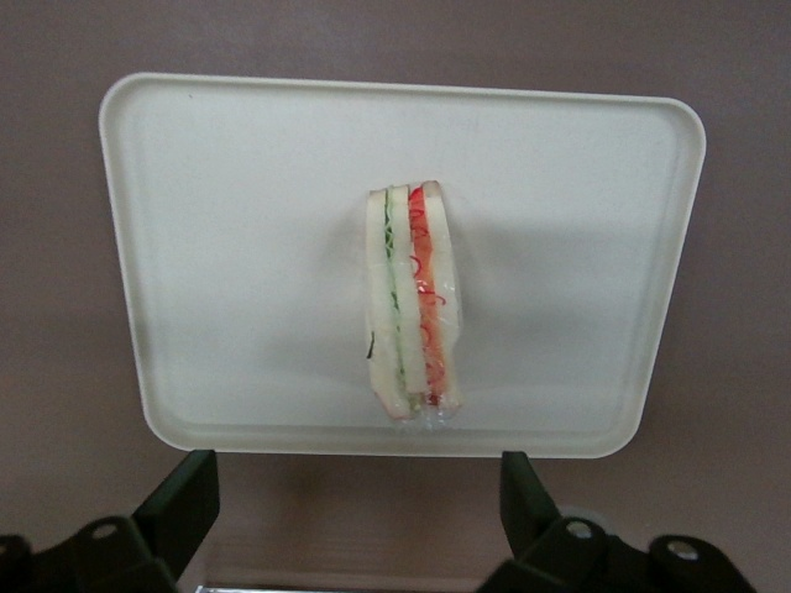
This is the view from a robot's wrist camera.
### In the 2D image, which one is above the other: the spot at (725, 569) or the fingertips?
The fingertips

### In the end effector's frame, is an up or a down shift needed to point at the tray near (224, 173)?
Up

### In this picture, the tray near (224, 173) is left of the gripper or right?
Left

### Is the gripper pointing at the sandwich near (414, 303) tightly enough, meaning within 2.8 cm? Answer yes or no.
No

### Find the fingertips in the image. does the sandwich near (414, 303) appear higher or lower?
Higher

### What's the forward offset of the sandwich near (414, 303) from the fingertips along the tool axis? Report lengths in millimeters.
125 mm

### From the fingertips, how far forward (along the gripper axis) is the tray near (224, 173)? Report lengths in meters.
0.17 m

